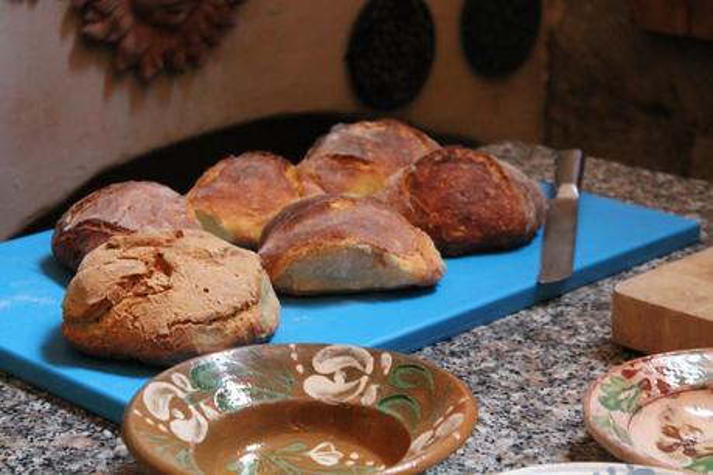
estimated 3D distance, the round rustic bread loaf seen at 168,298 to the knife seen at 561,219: 1.6 ft.
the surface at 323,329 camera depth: 6.0 ft.
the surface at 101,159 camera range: 8.4 ft.
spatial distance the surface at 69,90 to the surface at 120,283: 2.6 ft.
